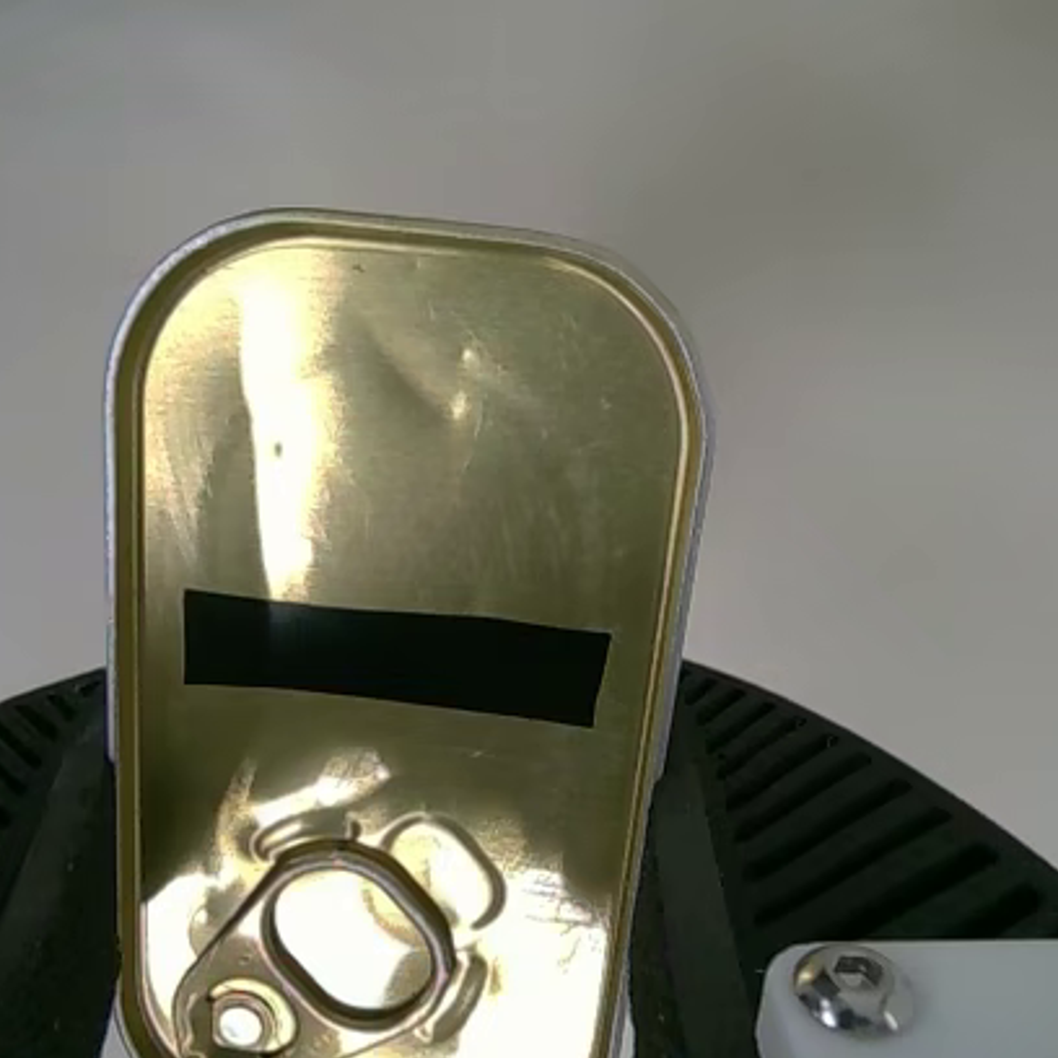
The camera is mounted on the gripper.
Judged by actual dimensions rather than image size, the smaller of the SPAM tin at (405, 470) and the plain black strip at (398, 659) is the plain black strip.
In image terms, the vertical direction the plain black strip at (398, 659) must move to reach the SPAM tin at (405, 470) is up.
